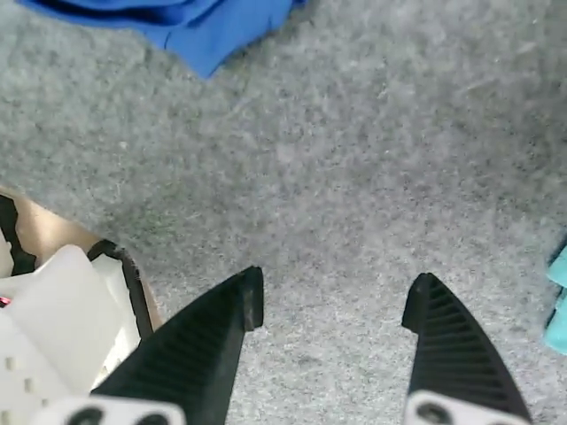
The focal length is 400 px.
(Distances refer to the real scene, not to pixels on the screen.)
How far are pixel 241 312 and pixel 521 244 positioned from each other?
14.4cm

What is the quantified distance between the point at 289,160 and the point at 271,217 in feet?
0.091

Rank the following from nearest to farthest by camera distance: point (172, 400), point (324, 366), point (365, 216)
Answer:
point (172, 400) < point (365, 216) < point (324, 366)

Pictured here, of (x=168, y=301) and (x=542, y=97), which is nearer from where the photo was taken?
(x=542, y=97)

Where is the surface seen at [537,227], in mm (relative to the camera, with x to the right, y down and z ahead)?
(115, 7, 187)

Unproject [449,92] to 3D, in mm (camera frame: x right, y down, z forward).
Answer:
(64, -48, 161)

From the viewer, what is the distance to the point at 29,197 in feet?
0.566

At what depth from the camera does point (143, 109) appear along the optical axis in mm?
159

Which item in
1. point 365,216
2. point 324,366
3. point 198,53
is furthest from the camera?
point 324,366

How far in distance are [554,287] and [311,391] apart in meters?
0.138

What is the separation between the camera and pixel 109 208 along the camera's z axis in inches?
6.90

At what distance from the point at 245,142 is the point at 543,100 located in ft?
0.403

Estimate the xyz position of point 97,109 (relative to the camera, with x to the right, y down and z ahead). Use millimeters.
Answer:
(-76, -41, 159)

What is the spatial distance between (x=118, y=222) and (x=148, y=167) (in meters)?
0.030

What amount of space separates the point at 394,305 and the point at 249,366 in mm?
84

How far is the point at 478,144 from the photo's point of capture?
0.170 metres

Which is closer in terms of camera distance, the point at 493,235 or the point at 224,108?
the point at 224,108

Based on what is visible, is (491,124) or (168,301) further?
(168,301)

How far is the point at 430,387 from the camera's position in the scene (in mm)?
82

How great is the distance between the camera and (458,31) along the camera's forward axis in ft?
0.499

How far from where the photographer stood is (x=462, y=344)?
0.311ft

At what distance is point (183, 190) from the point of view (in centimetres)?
17.3

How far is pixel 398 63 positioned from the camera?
156mm
